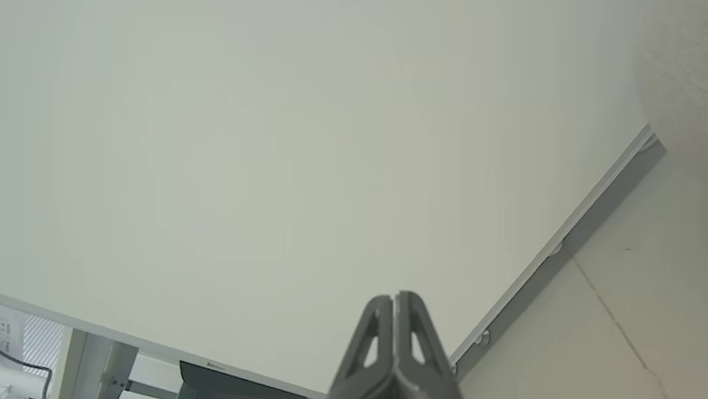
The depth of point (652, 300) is 60 cm.
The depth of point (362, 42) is 62 cm.
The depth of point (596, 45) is 62 cm.
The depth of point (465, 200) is 72 cm.
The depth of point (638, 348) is 58 cm.
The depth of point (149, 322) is 81 cm.
